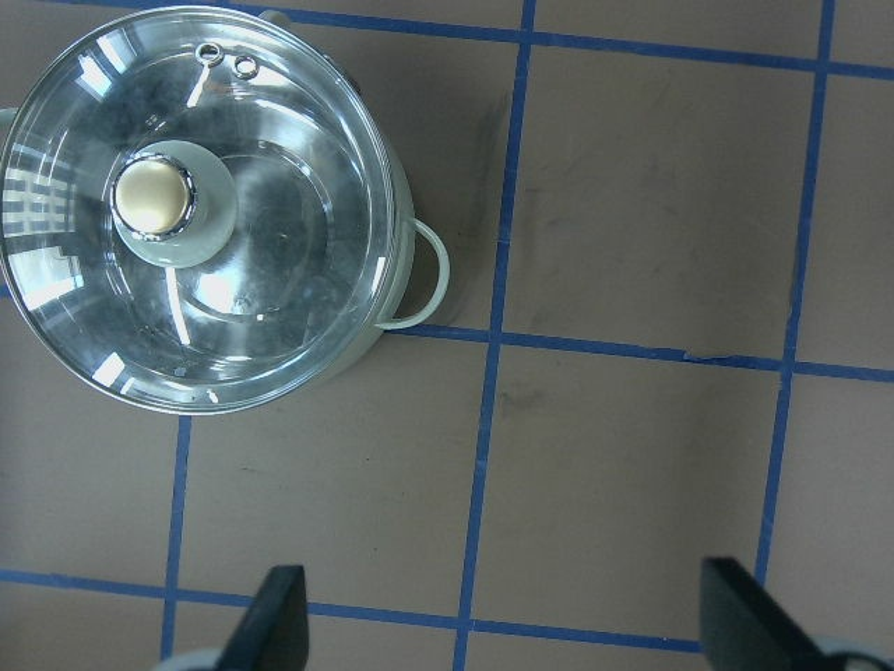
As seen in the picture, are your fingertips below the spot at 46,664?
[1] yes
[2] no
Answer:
2
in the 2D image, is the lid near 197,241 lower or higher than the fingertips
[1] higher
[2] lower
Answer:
1
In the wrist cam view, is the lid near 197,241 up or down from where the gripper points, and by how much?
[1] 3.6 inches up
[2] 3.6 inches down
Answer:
1
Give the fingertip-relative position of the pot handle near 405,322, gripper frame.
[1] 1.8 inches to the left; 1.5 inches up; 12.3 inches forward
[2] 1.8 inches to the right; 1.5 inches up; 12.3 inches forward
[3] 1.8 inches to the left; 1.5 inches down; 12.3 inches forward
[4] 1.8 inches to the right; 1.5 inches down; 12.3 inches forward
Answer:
1
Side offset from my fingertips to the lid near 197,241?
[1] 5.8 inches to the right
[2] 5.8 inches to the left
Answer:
2
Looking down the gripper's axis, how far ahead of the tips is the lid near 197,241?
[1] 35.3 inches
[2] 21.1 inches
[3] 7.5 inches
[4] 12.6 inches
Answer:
3
